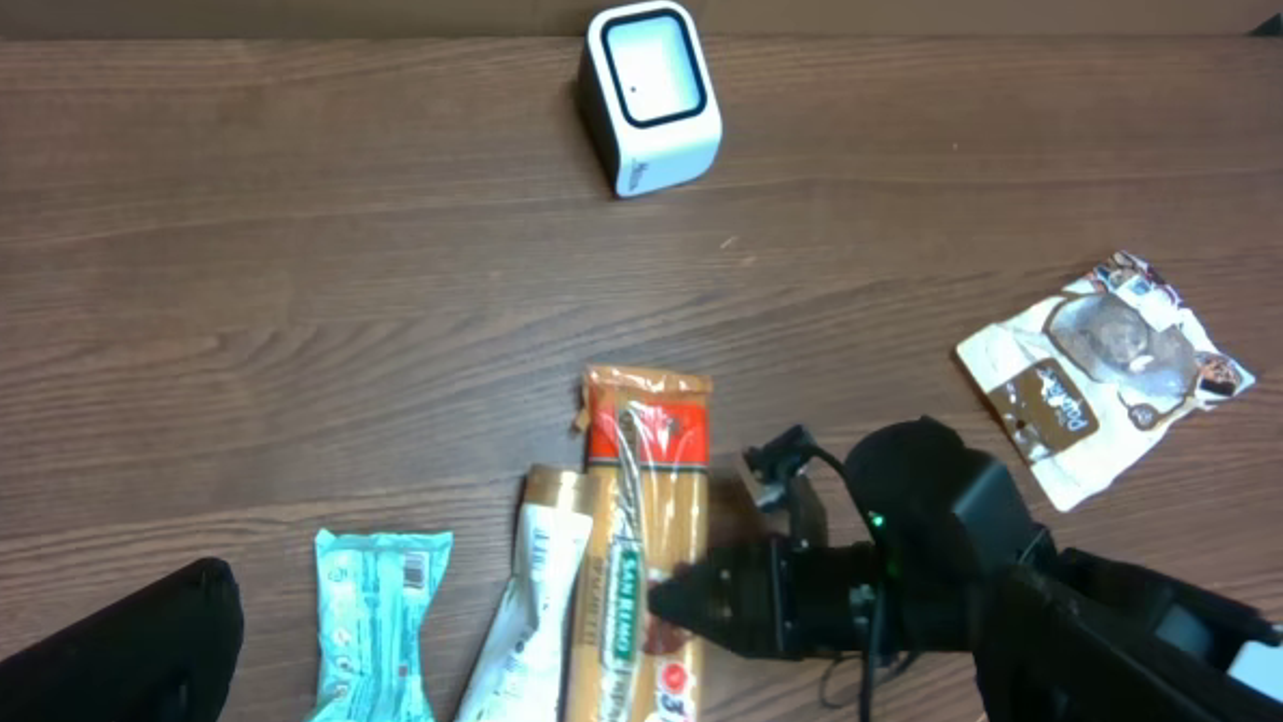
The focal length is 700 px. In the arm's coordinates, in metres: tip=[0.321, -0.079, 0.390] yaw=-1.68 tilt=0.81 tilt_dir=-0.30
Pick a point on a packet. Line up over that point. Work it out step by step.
Packet: at (380, 572)
Where the gripper would land: (475, 595)
Error right in the picture ≈ -0.061 m
Error up in the picture ≈ 0.012 m
Picture right, in the arm's axes = (cos(yaw), sin(yaw)) = (cos(-1.68), sin(-1.68)) = (-0.109, -0.994)
Picture up, in the arm's axes = (-sin(yaw), cos(yaw)) = (0.994, -0.109)
Move = error right × picture right + error up × picture up = -0.061 × (-0.109, -0.994) + 0.012 × (0.994, -0.109) = (0.019, 0.059) m
Goal = tip + move = (0.321, -0.079) + (0.019, 0.059) = (0.340, -0.020) m
Length of the move = √(0.019² + 0.059²) = 0.062 m
Lined up before the move (within 0.02 m)? 0.062 ≥ 0.02, so no
